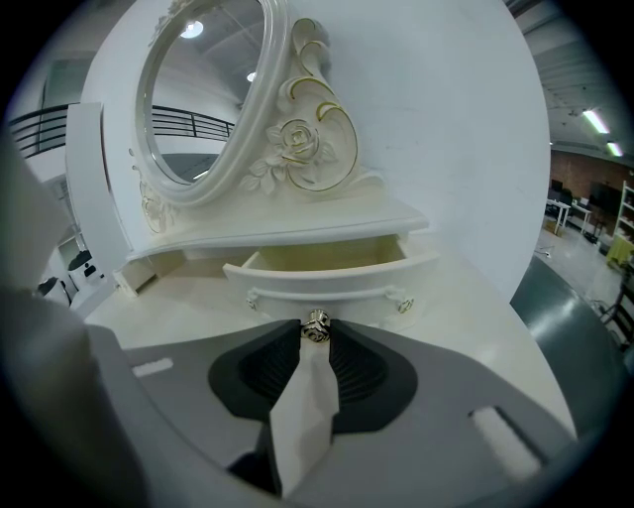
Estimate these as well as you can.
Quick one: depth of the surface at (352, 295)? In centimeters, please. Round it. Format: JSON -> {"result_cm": 11}
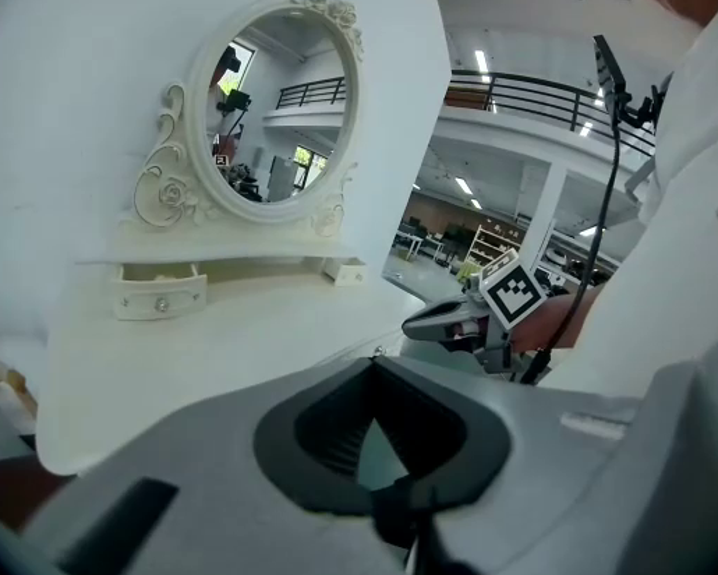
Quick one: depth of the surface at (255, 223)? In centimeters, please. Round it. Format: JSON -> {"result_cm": 56}
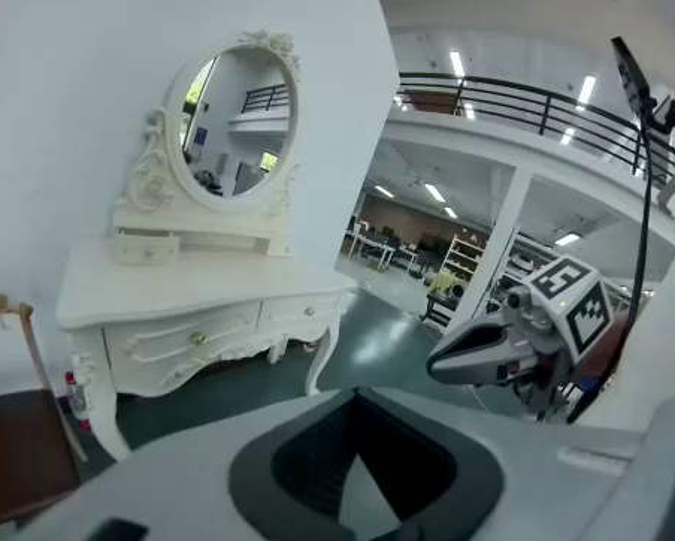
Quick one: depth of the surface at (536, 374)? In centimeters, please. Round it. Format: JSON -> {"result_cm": 17}
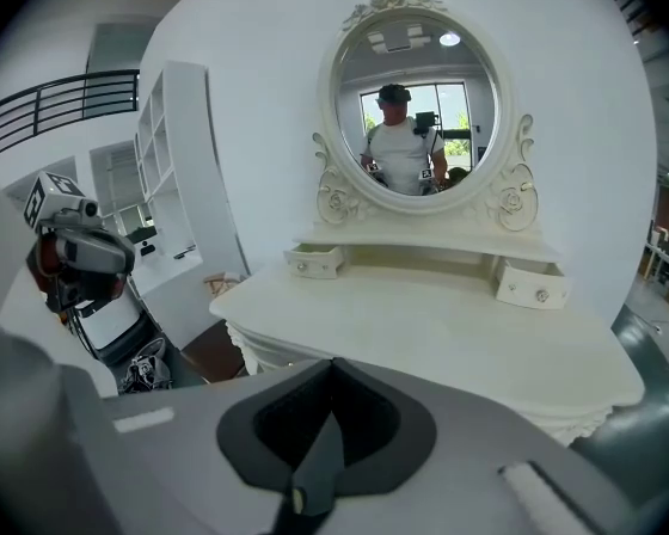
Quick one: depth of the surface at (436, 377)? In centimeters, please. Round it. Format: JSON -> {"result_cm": 20}
